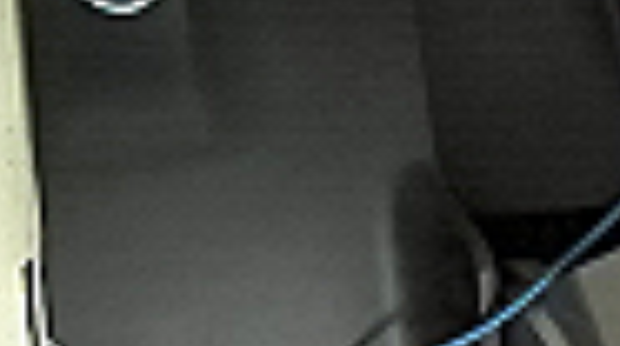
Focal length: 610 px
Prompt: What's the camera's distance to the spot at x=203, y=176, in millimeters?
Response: Roughly 331 millimeters.

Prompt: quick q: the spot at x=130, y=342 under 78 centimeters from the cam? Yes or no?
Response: yes

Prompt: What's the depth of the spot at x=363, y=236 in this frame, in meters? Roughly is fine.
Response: It's roughly 0.34 meters from the lens.

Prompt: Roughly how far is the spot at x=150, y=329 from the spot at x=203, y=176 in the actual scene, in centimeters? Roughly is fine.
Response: 8 centimeters

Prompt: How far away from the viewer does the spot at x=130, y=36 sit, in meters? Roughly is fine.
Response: About 0.32 meters from the camera.

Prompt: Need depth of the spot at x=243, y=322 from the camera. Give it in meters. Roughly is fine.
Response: I'd say 0.33 meters.

